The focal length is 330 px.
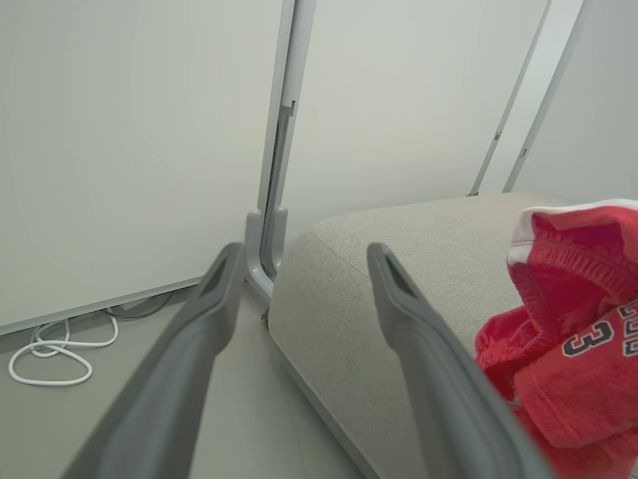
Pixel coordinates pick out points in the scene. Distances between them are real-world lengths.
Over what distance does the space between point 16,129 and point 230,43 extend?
0.367 meters

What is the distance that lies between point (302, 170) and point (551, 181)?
1.053 meters

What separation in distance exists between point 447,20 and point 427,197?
600mm

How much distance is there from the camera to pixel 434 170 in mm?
1212

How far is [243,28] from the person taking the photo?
0.580 metres

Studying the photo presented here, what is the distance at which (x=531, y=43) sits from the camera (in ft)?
3.901

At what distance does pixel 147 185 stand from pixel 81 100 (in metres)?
0.174

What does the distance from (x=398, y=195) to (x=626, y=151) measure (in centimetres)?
76.2

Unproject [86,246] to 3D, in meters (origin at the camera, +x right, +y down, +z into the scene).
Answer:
(-0.429, 0.013, 0.587)

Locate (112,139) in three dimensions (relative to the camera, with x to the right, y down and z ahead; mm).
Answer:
(-348, -169, 533)

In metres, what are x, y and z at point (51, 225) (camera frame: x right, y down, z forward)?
(-0.454, -0.023, 0.536)

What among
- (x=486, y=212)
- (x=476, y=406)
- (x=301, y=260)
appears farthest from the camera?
(x=486, y=212)

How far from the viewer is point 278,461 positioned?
0.532 m

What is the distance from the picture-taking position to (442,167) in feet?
4.044

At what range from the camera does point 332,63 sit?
0.722 m

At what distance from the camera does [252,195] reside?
0.771m

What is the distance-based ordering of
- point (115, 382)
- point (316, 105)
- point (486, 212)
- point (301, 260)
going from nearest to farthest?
1. point (301, 260)
2. point (115, 382)
3. point (486, 212)
4. point (316, 105)

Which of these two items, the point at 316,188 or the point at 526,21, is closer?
the point at 316,188

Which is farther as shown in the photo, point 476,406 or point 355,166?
point 355,166

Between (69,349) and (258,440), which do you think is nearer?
(258,440)

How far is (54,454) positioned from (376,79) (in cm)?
98.3

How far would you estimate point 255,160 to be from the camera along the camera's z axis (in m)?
0.730

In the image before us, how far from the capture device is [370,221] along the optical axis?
554mm
